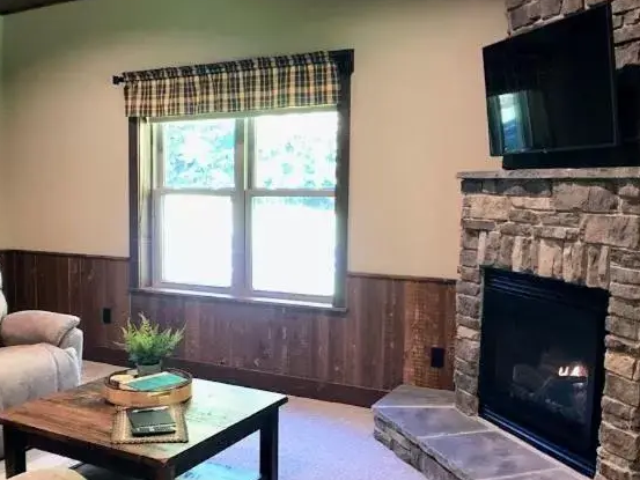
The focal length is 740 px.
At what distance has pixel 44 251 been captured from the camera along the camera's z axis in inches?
231

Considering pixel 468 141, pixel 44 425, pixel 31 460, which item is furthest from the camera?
pixel 468 141

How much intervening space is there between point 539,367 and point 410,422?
2.27ft

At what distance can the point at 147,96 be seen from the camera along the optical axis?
5.23 meters

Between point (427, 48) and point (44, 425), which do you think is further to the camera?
point (427, 48)

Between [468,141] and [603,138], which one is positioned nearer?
[603,138]

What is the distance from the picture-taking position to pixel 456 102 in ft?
14.4

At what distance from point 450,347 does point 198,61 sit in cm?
255

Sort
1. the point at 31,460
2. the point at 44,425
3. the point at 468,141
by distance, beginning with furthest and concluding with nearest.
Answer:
the point at 468,141 → the point at 31,460 → the point at 44,425

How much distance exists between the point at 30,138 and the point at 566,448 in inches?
181

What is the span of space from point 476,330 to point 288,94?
188cm

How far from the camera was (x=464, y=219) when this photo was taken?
4.04 meters

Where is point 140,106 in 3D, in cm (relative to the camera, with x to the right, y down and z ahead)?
(-130, -96, 527)

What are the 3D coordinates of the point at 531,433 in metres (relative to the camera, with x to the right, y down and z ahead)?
(0.99, 0.91, 3.59)

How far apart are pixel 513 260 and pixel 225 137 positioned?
2.31 meters

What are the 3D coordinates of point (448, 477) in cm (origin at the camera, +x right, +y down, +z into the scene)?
(57, 107, 338)

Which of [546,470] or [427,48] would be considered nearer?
[546,470]

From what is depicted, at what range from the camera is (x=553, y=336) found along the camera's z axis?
3583mm

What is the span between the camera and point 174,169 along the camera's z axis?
5.37 meters

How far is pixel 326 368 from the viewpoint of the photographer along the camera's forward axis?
480cm

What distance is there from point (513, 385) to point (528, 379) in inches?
3.9

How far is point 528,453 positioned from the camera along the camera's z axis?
345cm

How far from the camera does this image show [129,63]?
5375 mm
